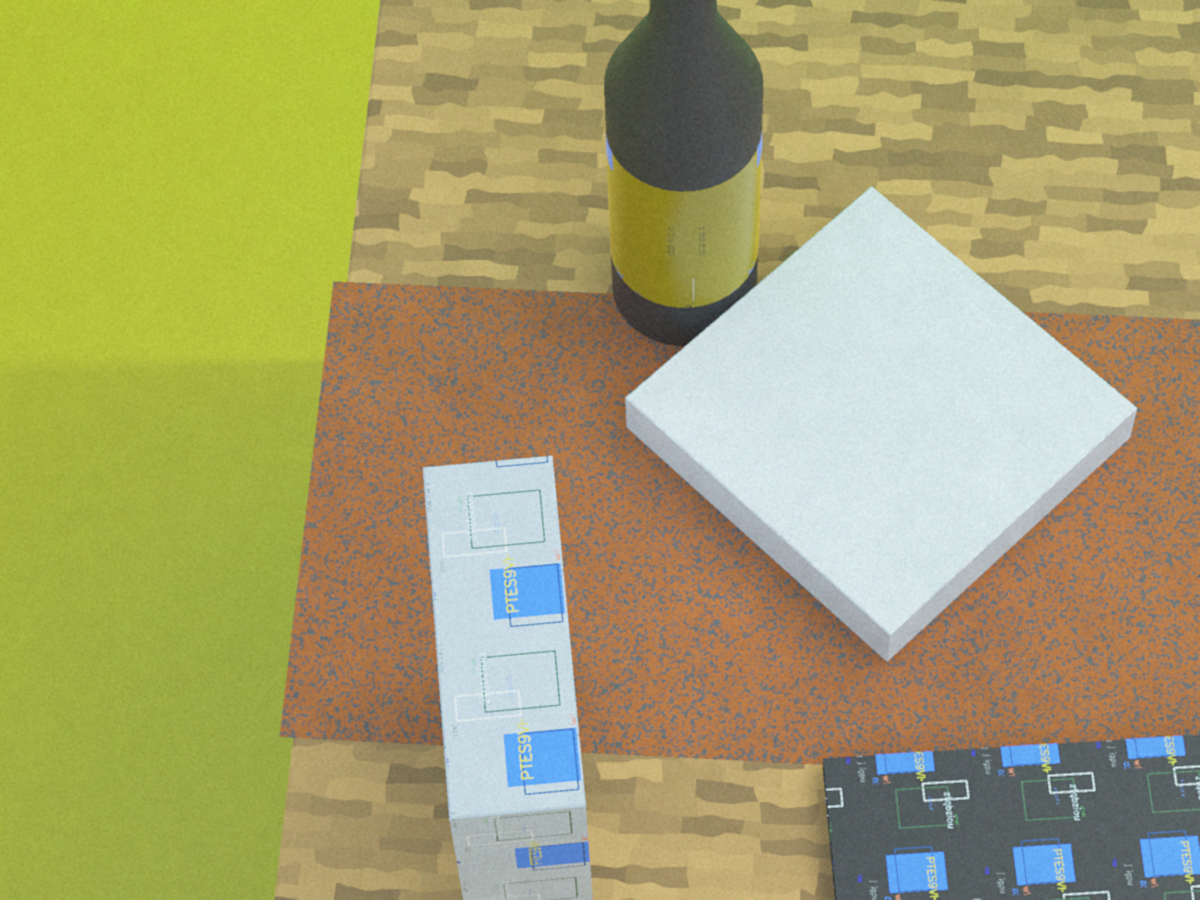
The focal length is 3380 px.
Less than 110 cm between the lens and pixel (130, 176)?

Nope.

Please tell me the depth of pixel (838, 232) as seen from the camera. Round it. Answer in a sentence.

The range from the camera to pixel (838, 232) is 175 cm.

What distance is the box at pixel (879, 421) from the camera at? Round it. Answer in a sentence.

The camera depth at the box at pixel (879, 421) is 169 cm.

